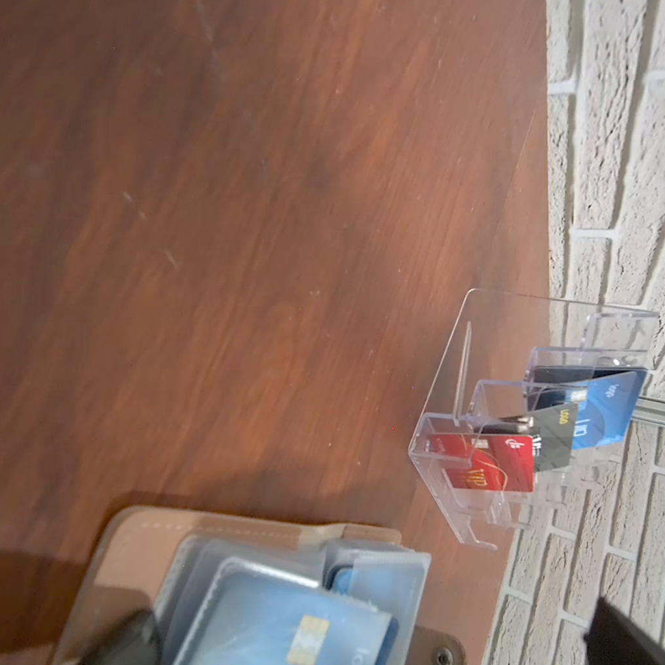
<question>How far would my fingertips travel in a straight line to get to the red VIP card @ x=501, y=455? A rough figure will do.</question>
<answer>17 cm</answer>
